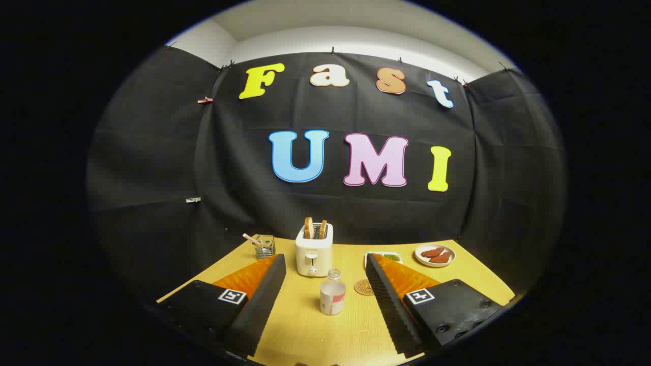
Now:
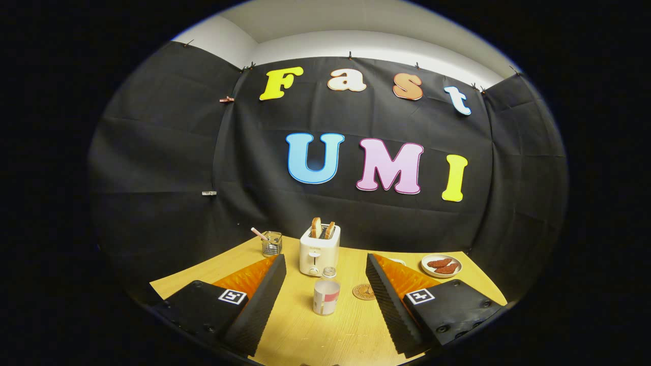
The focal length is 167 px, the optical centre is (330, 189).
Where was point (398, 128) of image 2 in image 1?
[383, 122]
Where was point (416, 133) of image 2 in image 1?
[400, 126]
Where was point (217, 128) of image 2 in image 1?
[197, 130]
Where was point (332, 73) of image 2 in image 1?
[315, 69]
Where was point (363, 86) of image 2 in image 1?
[346, 81]
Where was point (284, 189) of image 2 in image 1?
[269, 190]
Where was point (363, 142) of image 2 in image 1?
[348, 137]
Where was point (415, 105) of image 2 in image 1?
[399, 99]
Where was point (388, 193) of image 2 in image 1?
[376, 187]
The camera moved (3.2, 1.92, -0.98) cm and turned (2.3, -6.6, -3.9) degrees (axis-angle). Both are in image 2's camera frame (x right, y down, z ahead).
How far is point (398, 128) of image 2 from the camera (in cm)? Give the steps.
In image 1: (383, 122)
Lens distortion: too large to triangulate
Depth: about 80.5 cm
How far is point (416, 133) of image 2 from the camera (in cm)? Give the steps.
In image 1: (400, 126)
Lens distortion: too large to triangulate
Depth: about 79.6 cm
